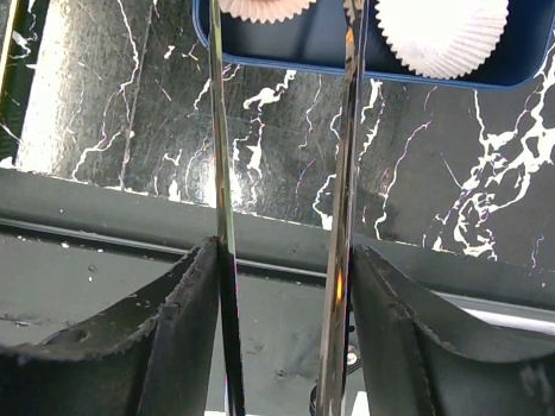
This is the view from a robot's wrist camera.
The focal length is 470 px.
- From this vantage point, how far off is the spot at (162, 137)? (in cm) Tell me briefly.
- Close to 28.8 centimeters.
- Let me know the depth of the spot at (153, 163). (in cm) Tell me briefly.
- The spot at (153, 163) sits about 29.3 centimeters away.
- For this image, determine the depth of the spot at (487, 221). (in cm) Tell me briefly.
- The spot at (487, 221) sits about 33.3 centimeters away.
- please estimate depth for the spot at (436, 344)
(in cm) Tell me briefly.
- Maybe 6.8 centimeters.
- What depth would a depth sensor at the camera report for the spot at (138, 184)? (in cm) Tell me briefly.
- Looks like 29.7 centimeters.
